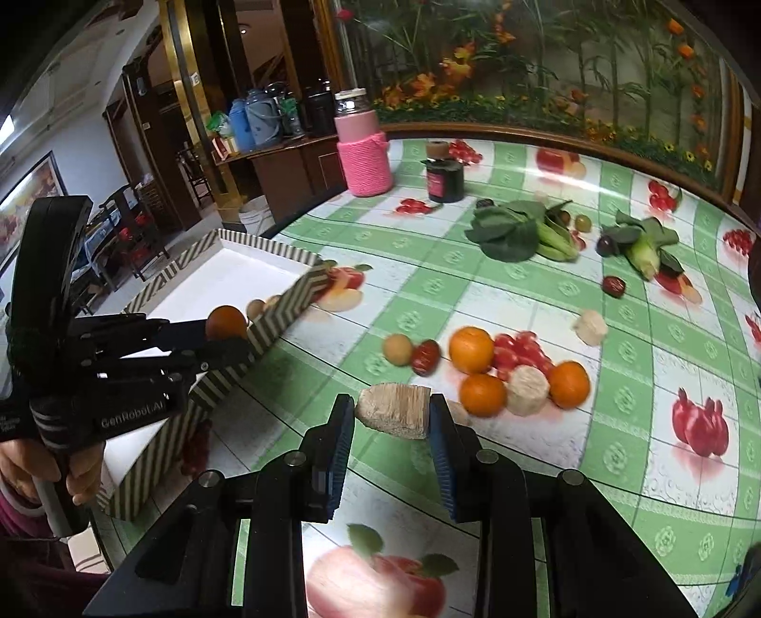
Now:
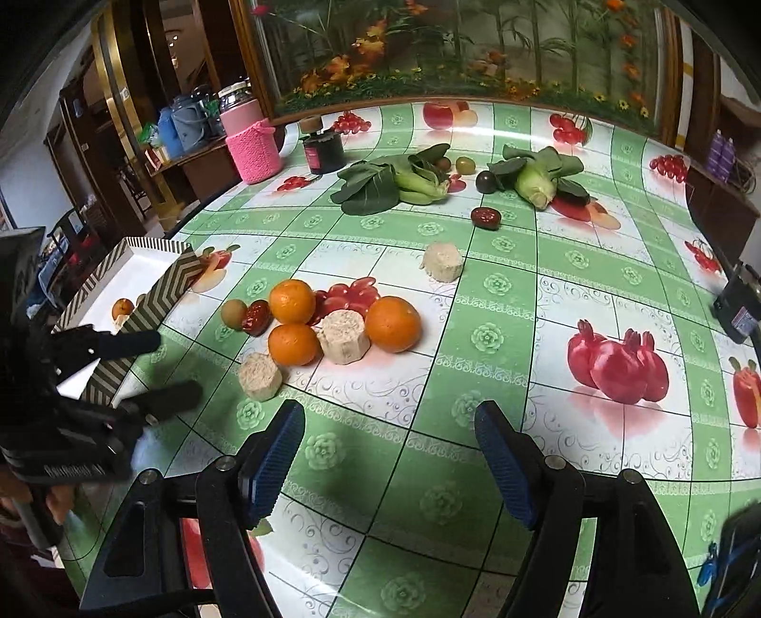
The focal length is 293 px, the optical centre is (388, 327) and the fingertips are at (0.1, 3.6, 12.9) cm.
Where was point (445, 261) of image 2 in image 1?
[598, 329]
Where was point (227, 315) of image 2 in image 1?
[393, 350]
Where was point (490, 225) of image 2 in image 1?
[617, 293]
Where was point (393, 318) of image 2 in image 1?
[578, 382]
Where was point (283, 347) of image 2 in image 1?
[478, 398]
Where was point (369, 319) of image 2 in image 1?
[558, 380]
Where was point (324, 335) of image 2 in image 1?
[517, 389]
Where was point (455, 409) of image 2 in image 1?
[606, 457]
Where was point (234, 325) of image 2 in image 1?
[399, 361]
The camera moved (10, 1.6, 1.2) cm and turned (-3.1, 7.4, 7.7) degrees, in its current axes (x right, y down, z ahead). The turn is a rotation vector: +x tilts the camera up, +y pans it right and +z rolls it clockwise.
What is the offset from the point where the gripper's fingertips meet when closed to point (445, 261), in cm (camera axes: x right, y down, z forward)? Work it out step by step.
Match in image 1: (598, 329)
Lens distortion: too large to triangulate
Depth by eye ≈ 19.8 cm
Right of the camera ≈ 4.0 cm
Down from the camera ≈ -4.6 cm
Offset = (right, down, depth) - fingertips = (4.0, -4.6, 19.8) - (0.1, 3.6, 12.9) = (3.9, -8.2, 6.9) cm
Between the fingers? no
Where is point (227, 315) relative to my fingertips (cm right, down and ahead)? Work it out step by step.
Match in image 1: (393, 350)
Lens distortion: too large to triangulate
Depth by eye ≈ 19.8 cm
Right of the camera ≈ -12.2 cm
Down from the camera ≈ -0.9 cm
Offset = (right, down, depth) - fingertips = (-12.2, -0.9, 19.8) - (0.1, 3.6, 12.9) = (-12.3, -4.5, 6.9) cm
Between the fingers? no
